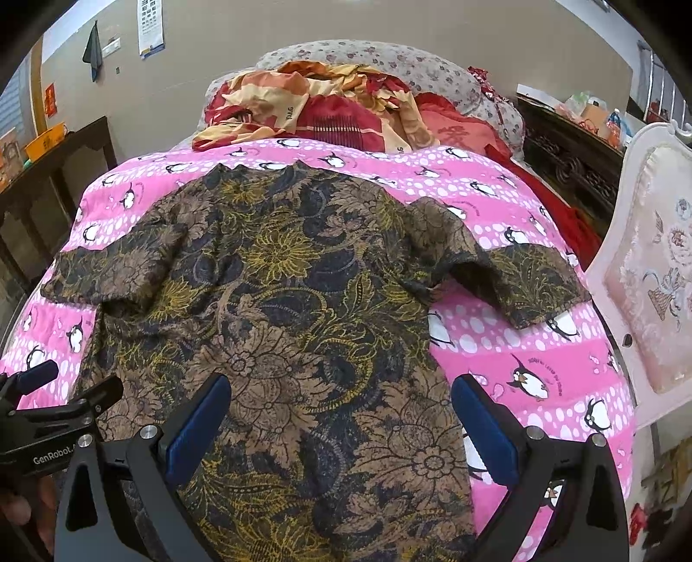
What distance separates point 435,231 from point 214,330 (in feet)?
0.856

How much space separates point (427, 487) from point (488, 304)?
221 millimetres

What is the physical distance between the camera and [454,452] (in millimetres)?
174

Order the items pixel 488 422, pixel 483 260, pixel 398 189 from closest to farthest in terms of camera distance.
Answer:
pixel 488 422, pixel 483 260, pixel 398 189

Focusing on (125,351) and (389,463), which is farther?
(125,351)

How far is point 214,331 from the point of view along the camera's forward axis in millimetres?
252

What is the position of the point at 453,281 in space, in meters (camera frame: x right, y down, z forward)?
(0.140, -0.019, 0.313)

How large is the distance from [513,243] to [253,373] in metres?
0.371

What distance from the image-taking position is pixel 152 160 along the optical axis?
408 millimetres

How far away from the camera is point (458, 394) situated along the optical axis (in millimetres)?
97

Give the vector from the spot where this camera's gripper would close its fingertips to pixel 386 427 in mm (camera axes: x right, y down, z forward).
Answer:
(34, 68, 63)

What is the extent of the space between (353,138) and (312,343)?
681mm

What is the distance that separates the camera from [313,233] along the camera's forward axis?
1.059 ft

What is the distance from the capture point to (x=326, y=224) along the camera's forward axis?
1.095 ft

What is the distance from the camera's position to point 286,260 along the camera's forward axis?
0.305 meters

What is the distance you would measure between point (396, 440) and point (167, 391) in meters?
0.213

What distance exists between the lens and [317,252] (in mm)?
311

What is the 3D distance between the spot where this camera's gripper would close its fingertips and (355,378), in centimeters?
9.6

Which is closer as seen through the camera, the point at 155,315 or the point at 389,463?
the point at 389,463

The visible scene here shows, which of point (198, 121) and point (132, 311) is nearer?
point (132, 311)

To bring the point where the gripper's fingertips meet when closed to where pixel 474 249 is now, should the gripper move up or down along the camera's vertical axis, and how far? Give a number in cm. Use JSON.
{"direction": "up", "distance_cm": 8.0}

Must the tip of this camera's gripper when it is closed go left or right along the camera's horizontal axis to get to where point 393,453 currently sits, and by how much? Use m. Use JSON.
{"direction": "right", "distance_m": 0.039}

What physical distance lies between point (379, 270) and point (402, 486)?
221 millimetres

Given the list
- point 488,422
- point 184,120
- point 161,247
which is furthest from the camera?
point 184,120

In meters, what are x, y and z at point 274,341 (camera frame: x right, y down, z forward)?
(-0.063, 0.042, 0.244)

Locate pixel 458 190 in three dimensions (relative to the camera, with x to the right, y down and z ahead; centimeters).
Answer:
(20.2, -18.4, 40.3)

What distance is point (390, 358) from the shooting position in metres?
0.229
